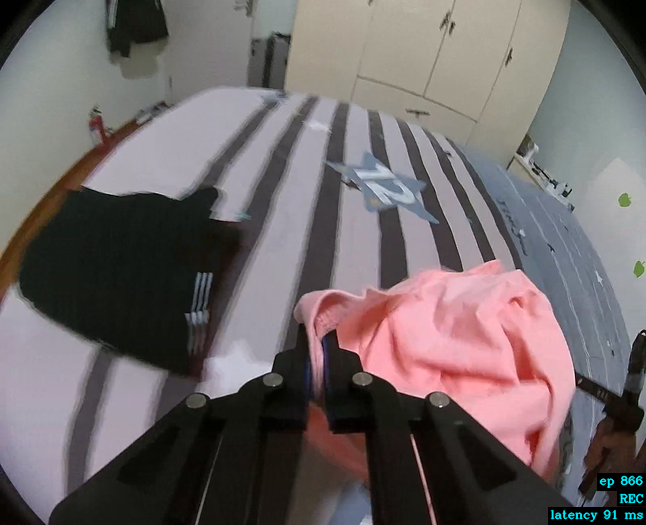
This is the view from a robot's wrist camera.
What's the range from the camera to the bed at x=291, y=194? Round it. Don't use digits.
Thirty-five centimetres.
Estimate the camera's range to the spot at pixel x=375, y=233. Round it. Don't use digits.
Thirty-three centimetres.
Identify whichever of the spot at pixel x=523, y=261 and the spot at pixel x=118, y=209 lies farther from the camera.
The spot at pixel x=523, y=261.
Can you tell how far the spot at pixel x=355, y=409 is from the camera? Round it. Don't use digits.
Six centimetres.
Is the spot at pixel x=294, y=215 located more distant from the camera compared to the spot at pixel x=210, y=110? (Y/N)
N.
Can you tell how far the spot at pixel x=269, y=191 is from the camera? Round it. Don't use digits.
Thirty-five centimetres.
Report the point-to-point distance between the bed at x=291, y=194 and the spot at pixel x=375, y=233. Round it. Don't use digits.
Thirteen centimetres.
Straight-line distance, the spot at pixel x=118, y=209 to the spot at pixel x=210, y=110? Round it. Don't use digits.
Fifty centimetres.
